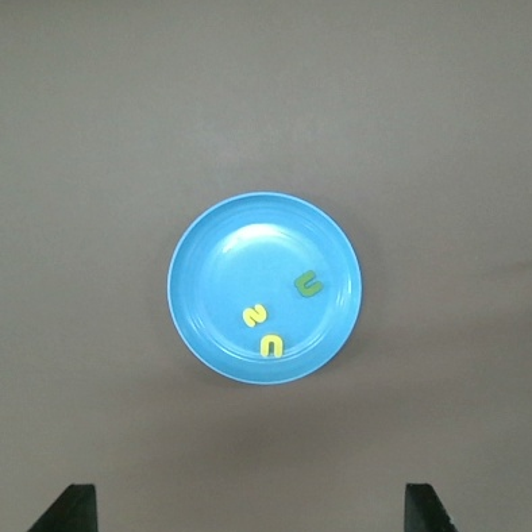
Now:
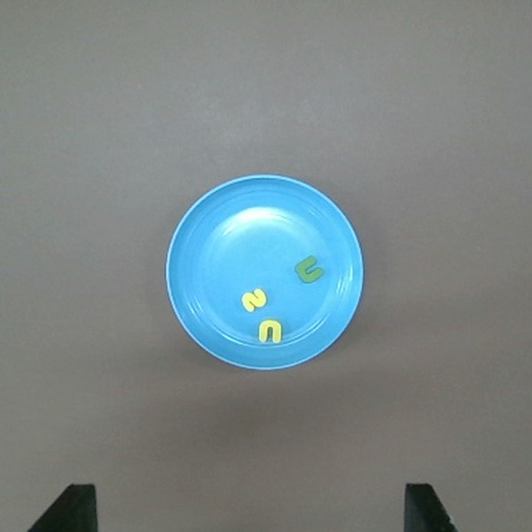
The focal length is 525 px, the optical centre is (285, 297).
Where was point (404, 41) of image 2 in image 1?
[394, 58]
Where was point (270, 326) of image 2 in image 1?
[272, 340]
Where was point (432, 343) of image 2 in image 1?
[434, 354]
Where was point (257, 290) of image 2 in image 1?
[257, 306]
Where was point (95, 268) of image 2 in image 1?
[99, 288]
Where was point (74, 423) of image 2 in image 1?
[82, 441]
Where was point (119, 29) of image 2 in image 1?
[118, 57]
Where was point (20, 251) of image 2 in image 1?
[27, 274]
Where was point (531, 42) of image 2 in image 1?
[520, 54]
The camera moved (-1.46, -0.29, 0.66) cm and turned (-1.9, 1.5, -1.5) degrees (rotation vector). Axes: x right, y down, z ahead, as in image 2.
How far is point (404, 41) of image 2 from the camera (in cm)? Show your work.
Match in image 1: (394, 58)
Lens distortion: small
Corrected for the turn = (394, 58) rotated by (1.9, -1.5, 1.5) degrees = (388, 41)
Parallax in x = 388 - 404 = -16 px
Pixels from centre = 388 - 285 = 103 px
Depth = (focal length · move right - pixels from centre · move ahead) / parallax = (525 · (-1.46) - 103 · 0.66) / (-16) = (-766.5 - 67.98) / (-16) = -834.48 / (-16) = 52.2 cm
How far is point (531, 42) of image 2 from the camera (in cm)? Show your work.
Match in image 1: (520, 54)
Lens distortion: small
Corrected for the turn = (520, 54) rotated by (1.9, -1.5, 1.5) degrees = (514, 42)
Parallax in x = 514 - 531 = -17 px
Pixels from centre = 514 - 285 = 229 px
Depth = (focal length · move right - pixels from centre · move ahead) / parallax = (525 · (-1.46) - 229 · 0.66) / (-17) = (-766.5 - 151.14) / (-17) = -917.64 / (-17) = 54.0 cm
